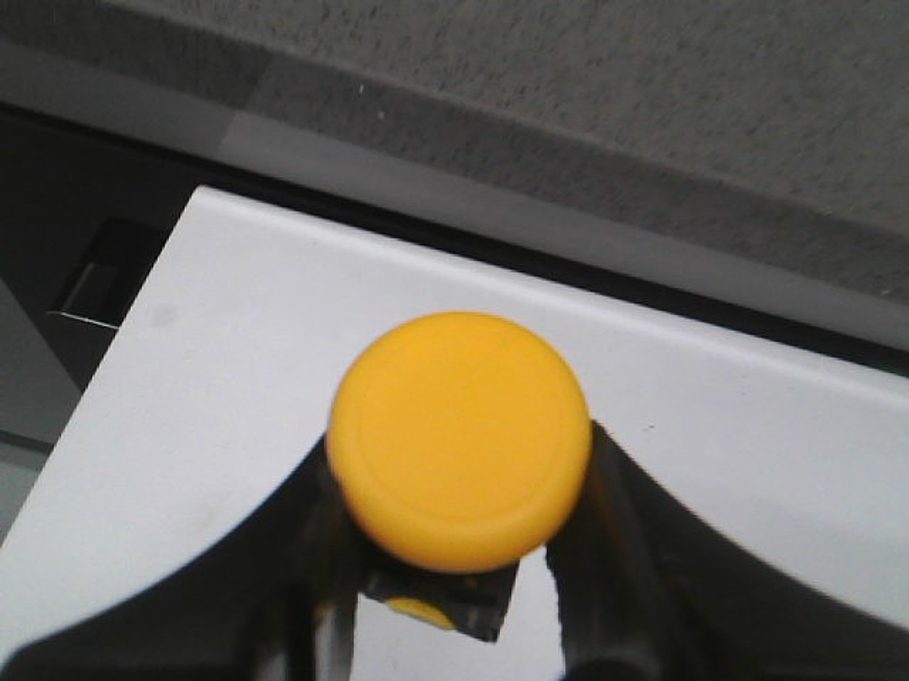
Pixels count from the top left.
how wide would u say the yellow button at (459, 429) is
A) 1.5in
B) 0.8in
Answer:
A) 1.5in
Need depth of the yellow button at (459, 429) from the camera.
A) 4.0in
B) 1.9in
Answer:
A) 4.0in
